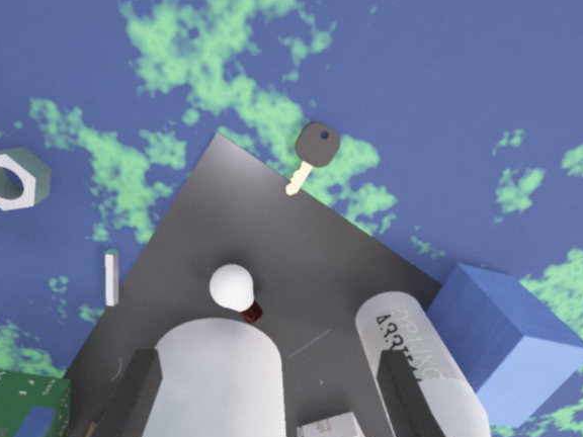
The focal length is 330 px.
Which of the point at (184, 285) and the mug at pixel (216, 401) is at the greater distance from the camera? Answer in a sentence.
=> The point at (184, 285) is the farther one.
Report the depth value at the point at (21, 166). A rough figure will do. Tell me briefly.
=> Maybe 148 mm.
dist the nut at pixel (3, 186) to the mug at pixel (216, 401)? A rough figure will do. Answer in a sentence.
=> It's about 148 mm.
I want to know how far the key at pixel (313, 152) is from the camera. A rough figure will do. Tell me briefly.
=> 165 mm.
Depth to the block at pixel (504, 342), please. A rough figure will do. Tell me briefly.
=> 163 mm.
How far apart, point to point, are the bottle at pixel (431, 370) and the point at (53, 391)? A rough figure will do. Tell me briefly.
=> Looks like 237 mm.
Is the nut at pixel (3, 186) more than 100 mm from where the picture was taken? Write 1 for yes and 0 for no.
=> 1
